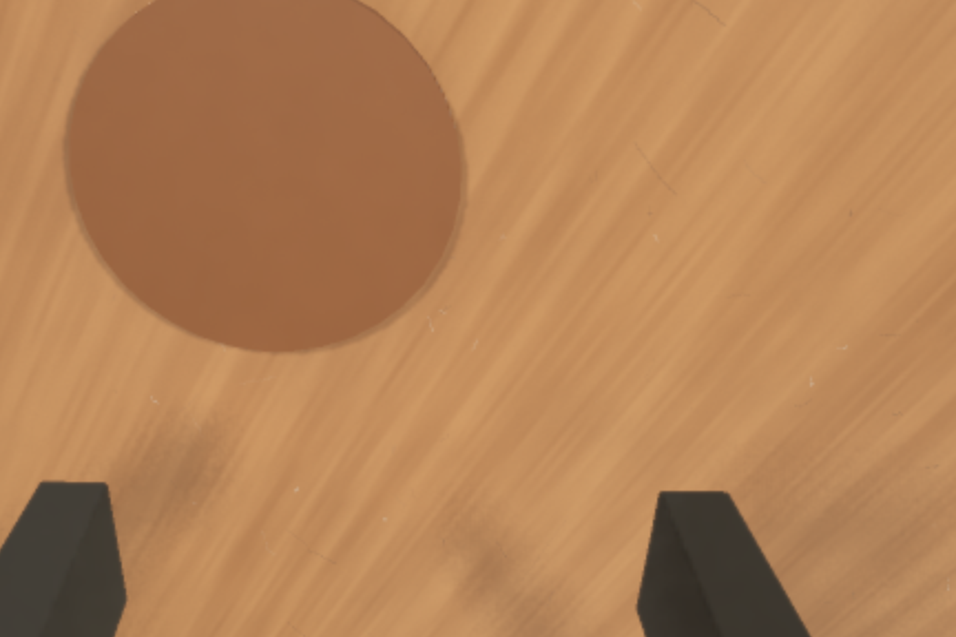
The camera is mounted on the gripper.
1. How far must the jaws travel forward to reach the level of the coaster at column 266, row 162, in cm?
11.8
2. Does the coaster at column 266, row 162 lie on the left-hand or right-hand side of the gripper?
left
